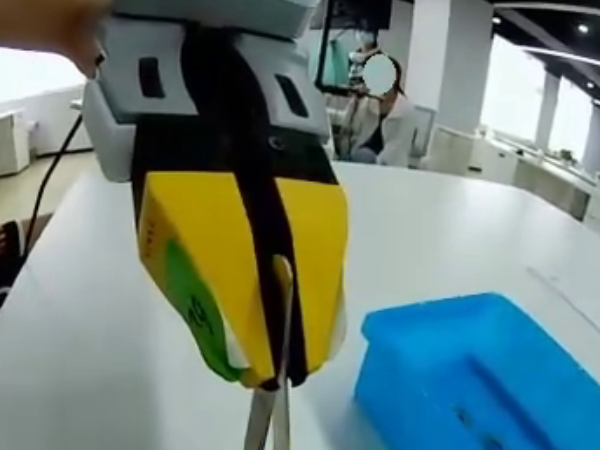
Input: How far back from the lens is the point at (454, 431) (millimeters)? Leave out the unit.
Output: 119
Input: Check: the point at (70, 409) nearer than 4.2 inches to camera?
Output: no
